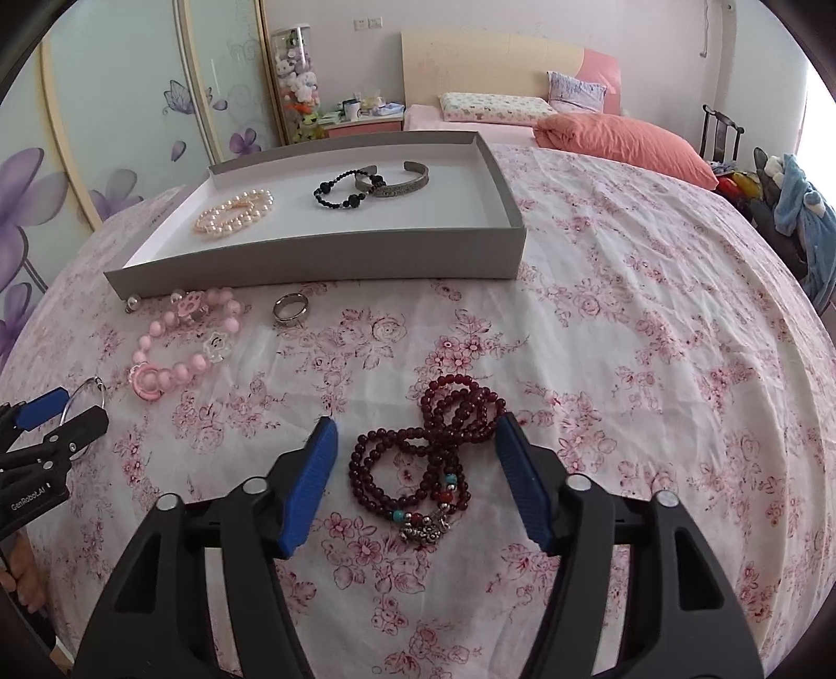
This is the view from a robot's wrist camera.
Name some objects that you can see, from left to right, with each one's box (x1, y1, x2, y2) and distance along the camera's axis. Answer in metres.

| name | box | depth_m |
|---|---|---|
| gray white tray | [106, 131, 526, 299] | 0.215 |
| pink bead bracelet | [130, 288, 242, 402] | 0.134 |
| white pearl bracelet | [194, 189, 273, 237] | 0.256 |
| silver ring | [273, 292, 309, 327] | 0.174 |
| black bead bracelet | [313, 170, 386, 209] | 0.234 |
| dark red bead bracelet | [349, 374, 506, 544] | 0.129 |
| silver cuff bracelet | [355, 161, 429, 197] | 0.247 |
| floral pillow | [440, 92, 554, 126] | 1.329 |
| coral pillow | [534, 113, 718, 191] | 0.776 |
| floral pillow | [548, 71, 607, 113] | 1.388 |

